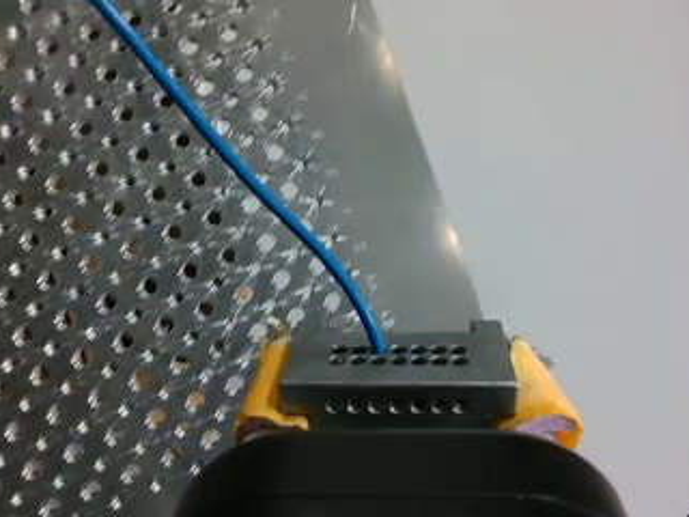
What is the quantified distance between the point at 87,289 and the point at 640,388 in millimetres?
313

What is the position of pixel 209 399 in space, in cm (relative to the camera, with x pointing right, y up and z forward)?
(-6.6, -7.0, 32.3)

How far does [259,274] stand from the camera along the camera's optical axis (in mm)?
325

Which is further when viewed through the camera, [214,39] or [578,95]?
[578,95]

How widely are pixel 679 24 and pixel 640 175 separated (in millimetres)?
87

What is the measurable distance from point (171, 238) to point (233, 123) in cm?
6.3

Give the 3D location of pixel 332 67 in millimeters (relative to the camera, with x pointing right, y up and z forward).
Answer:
(-6, 95, 328)

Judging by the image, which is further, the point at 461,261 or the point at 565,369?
the point at 565,369

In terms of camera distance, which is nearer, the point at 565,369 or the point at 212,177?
the point at 212,177

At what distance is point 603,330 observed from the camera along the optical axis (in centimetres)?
37.3

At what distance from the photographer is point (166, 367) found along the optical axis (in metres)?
0.321

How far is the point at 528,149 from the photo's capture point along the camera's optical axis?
0.355 meters

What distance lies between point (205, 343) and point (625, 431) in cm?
25.4

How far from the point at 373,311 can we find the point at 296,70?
0.414 ft

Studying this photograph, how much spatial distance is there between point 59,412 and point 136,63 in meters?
0.170

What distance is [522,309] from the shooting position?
0.366 meters

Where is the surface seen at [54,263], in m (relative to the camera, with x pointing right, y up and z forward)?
(-0.136, -0.003, 0.316)

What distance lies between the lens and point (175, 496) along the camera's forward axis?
0.322 m

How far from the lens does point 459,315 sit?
335 mm

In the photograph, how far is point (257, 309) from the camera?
0.325 meters

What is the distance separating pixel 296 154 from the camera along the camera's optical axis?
0.326 metres
